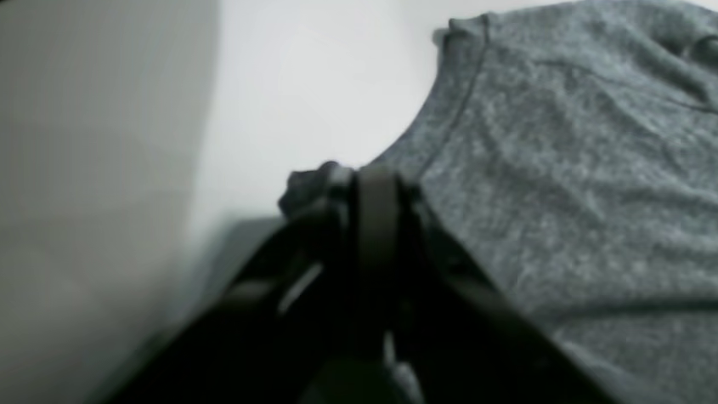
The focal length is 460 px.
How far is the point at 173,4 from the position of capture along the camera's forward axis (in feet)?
0.66

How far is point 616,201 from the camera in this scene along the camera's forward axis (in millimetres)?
212

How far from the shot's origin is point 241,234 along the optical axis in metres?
0.16

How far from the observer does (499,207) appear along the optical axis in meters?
0.20

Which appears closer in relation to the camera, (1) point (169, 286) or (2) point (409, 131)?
(1) point (169, 286)

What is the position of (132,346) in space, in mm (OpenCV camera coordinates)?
(-69, 44, 140)

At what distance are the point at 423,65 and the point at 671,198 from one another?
136mm

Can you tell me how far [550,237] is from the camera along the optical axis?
0.641 ft

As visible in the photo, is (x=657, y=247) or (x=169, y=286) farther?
(x=657, y=247)

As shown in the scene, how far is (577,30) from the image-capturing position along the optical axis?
9.60 inches

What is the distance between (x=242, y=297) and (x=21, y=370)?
4.03 inches

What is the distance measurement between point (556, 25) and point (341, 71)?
12.0 centimetres

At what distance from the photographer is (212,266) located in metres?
0.16

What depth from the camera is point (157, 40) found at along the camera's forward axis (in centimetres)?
19.1

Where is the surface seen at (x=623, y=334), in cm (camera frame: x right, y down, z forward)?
(11.0, 5.5, 18.8)

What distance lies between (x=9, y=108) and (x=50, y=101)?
0.01 m

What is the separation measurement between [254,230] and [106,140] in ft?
0.20

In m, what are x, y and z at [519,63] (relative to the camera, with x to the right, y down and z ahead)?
(0.078, -0.067, 0.226)

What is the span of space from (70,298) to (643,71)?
0.28m

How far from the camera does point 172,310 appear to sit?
0.481ft

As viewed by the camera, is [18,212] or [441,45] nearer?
[18,212]
